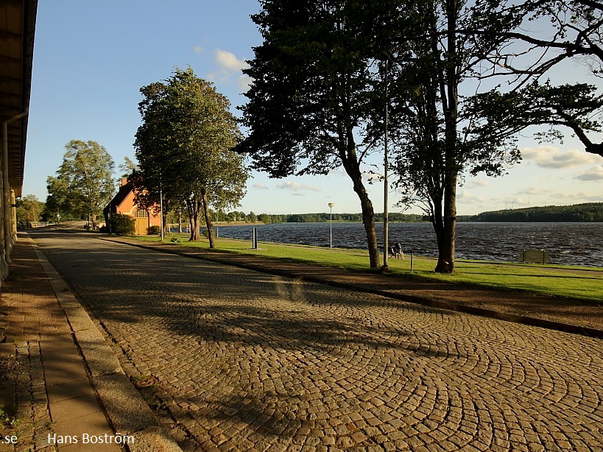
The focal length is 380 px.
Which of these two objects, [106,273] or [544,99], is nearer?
[544,99]

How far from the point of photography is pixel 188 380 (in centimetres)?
407

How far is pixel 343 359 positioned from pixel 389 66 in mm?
11319

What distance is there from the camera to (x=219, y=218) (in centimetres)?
2960

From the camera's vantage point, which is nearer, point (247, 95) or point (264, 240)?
point (247, 95)

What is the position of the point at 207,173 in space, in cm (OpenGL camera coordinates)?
(-575, 319, -2273)

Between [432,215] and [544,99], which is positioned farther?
[432,215]

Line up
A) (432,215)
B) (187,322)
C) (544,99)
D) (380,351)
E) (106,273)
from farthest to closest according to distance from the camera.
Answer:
(432,215) > (106,273) > (544,99) > (187,322) > (380,351)

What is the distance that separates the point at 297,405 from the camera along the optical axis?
3592 millimetres

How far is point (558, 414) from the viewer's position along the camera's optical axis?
365 cm

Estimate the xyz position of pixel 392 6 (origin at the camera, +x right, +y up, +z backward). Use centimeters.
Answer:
(225, 546, -964)

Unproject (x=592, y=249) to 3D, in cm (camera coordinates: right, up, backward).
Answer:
(3212, -257, -4443)

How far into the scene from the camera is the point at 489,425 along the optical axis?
340 centimetres

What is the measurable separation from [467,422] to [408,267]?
14.4 m

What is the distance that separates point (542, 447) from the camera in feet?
10.2

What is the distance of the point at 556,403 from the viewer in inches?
152

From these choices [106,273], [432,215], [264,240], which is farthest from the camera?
[264,240]

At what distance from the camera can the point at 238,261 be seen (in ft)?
53.1

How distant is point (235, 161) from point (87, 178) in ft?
128

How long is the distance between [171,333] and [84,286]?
5.34 meters

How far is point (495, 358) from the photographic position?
5.14 m

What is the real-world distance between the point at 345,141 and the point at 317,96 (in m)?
2.36

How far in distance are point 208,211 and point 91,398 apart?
2318 cm
